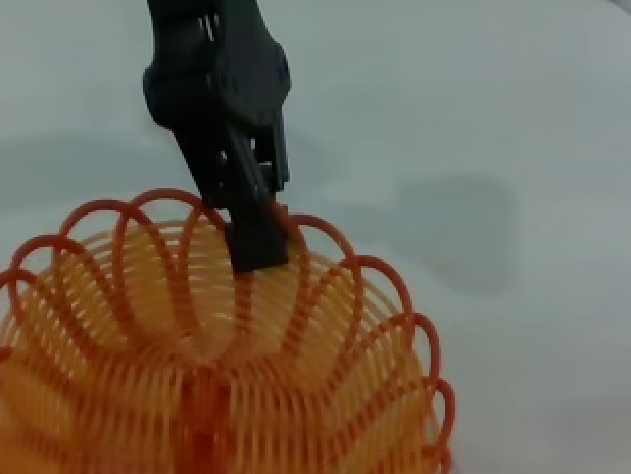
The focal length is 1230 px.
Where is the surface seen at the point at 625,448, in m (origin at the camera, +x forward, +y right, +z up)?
(0.441, 0.109, -0.074)

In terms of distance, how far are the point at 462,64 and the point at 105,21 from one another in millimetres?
207

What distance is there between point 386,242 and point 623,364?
4.47 inches

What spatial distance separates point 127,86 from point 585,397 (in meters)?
0.30

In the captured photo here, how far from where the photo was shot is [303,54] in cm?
70.3

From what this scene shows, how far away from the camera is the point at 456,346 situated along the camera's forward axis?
479 mm

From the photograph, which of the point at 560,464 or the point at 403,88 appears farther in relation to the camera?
the point at 403,88

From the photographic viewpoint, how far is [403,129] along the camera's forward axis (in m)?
0.64

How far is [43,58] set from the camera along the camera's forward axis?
2.143 feet

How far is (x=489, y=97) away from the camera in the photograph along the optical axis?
2.243 feet

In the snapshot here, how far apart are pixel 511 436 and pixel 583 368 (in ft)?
0.18

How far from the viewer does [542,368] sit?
47.4 cm

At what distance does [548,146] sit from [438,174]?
76mm

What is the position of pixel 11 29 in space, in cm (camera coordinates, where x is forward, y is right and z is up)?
(67.9, -16.8, 11.5)

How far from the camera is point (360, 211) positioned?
55.8cm

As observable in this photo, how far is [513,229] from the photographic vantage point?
1.845ft

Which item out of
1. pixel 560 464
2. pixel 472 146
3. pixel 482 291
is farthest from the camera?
pixel 472 146

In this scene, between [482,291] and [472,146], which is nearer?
[482,291]

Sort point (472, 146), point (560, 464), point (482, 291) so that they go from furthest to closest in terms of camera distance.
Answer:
point (472, 146) > point (482, 291) > point (560, 464)

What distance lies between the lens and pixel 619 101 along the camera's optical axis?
2.302ft

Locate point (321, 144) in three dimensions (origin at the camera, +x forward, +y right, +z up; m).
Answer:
(0.609, 0.003, 0.046)

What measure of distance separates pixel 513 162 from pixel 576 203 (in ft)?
0.14
